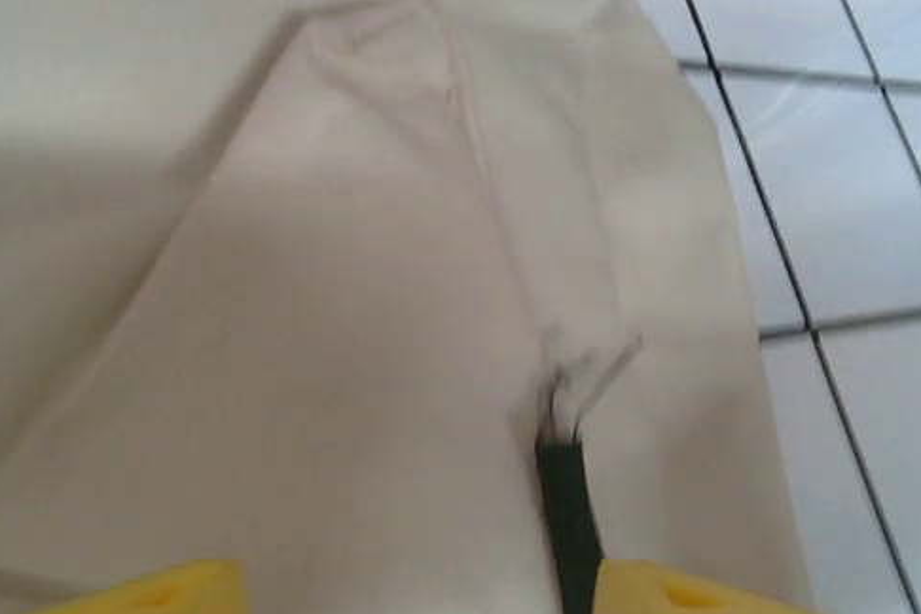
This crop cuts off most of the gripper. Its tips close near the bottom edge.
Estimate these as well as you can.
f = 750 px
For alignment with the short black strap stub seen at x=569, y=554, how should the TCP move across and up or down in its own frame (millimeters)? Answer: 32 millimeters to the right, then 41 millimeters down.
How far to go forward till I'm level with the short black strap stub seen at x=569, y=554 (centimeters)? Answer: Around 5 centimeters.
